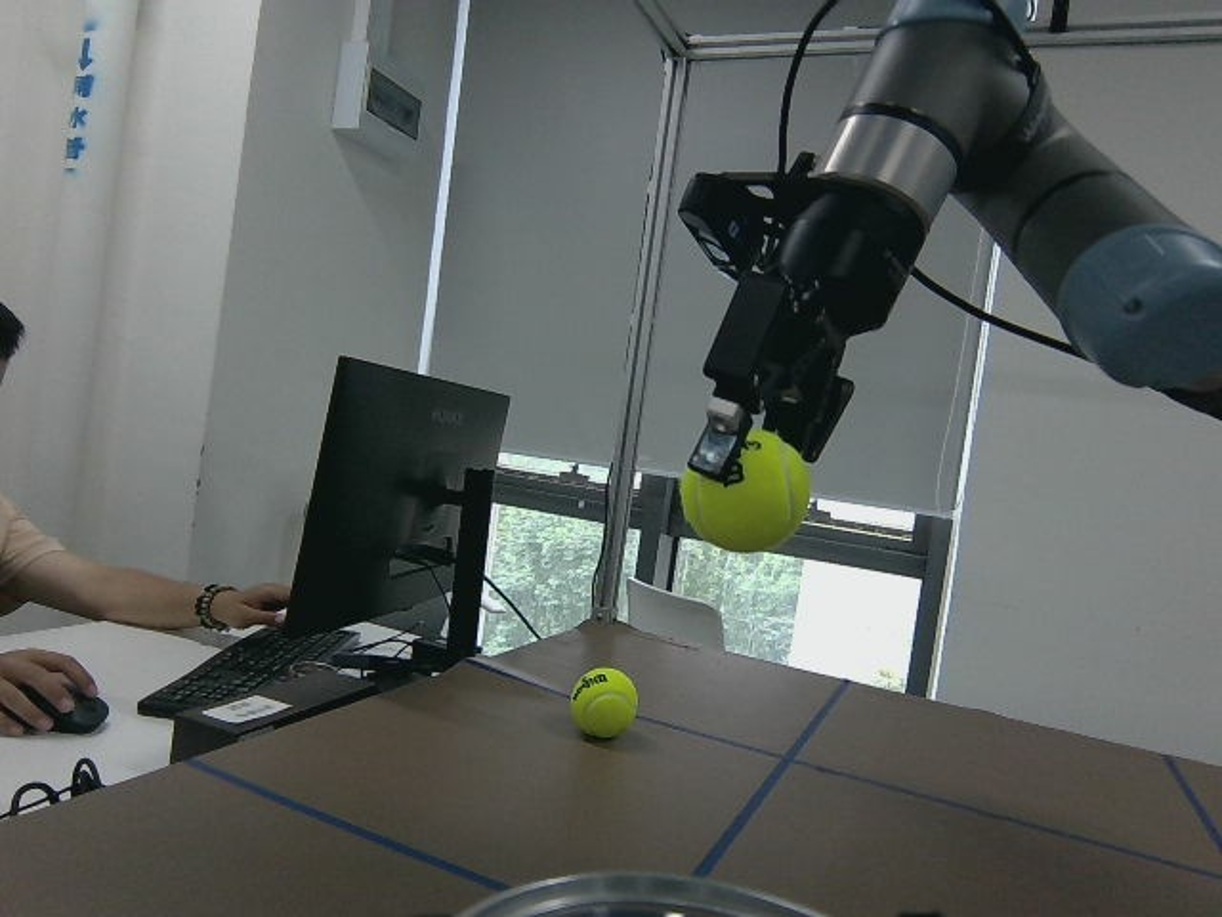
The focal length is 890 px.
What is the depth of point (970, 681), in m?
2.223
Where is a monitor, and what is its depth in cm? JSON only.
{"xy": [401, 497], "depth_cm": 113.1}
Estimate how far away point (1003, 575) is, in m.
2.210
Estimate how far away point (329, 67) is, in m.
2.310
